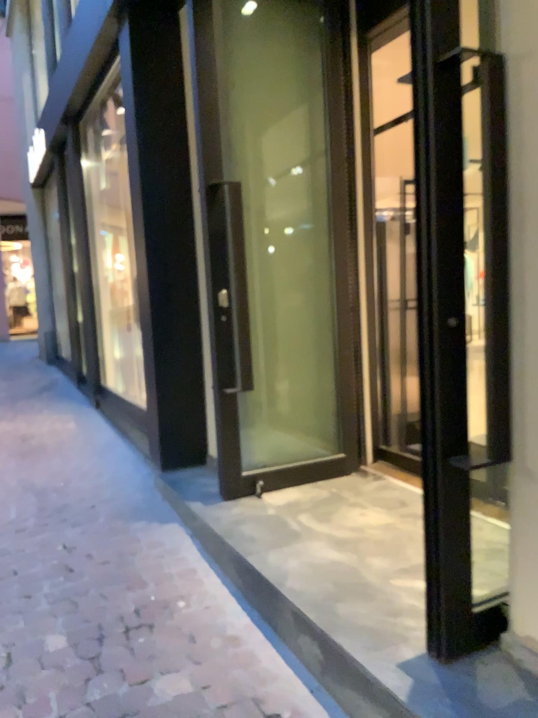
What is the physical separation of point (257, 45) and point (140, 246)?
4.05ft

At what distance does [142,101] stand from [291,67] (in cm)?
86

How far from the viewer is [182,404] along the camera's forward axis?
3584 mm

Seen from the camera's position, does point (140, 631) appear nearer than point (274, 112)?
Yes

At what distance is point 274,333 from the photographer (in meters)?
3.22

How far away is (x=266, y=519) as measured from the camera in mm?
2697

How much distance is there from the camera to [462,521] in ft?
5.18

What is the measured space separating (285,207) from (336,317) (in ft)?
2.15

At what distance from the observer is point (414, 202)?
4.96ft

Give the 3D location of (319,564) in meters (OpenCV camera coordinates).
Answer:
(0.19, 0.78, 2.22)

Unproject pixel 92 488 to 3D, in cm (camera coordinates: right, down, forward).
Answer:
(-102, 80, 350)

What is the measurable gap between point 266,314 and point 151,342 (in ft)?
2.41

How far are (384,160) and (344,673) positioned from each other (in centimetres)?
254

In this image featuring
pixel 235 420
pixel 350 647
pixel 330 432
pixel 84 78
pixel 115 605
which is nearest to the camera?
pixel 350 647

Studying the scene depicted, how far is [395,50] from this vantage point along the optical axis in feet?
10.9

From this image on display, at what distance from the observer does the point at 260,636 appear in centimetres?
208

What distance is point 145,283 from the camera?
346 centimetres

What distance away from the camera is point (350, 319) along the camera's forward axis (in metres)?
3.32

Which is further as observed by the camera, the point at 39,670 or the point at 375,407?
the point at 375,407

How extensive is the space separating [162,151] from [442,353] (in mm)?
2396

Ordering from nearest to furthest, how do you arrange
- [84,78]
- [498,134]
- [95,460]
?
[498,134], [95,460], [84,78]

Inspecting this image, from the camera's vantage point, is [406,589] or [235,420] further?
[235,420]

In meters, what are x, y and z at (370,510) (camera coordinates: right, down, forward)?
(0.46, 0.72, 2.74)
